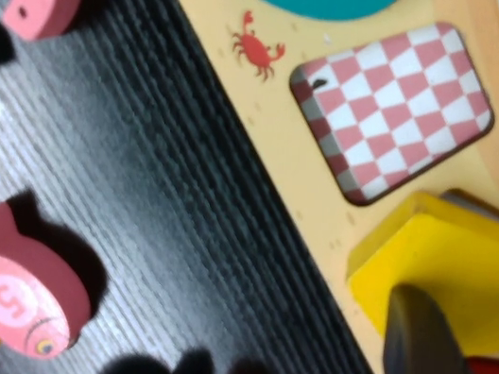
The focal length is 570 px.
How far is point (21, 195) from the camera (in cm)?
14.7
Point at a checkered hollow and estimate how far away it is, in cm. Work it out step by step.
Location: (398, 106)
Endpoints: (317, 143), (471, 66)
Apparent size = √((471 - 317)² + (143 - 66)²) = 172 px
Actual size ≈ 3.3 cm
Depth = focal length × actual size / apparent size = 570 × 3.3 / 172 = 10.9 cm
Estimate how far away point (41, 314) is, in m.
0.143
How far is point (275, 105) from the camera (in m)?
0.122
